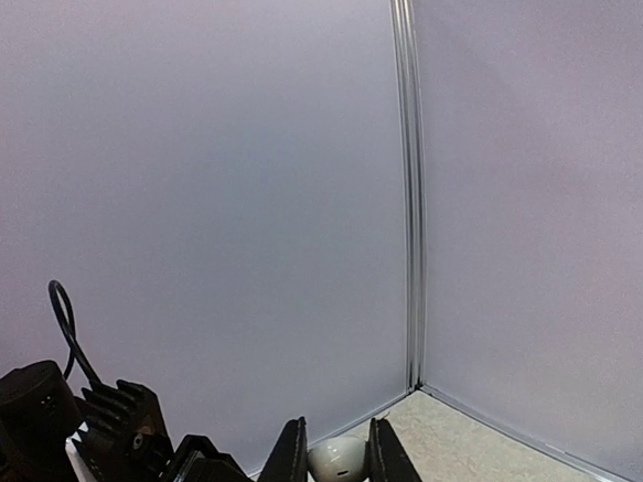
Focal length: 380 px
For point (640, 233) versus point (242, 333), closer to the camera is point (640, 233).
Along the camera's viewing axis, point (470, 182) is 66 centimetres out.
From the camera's viewpoint, the closer of point (120, 81) and point (502, 163) is point (120, 81).
Seen from the camera, point (158, 236) lies at a depth of 51 centimetres.
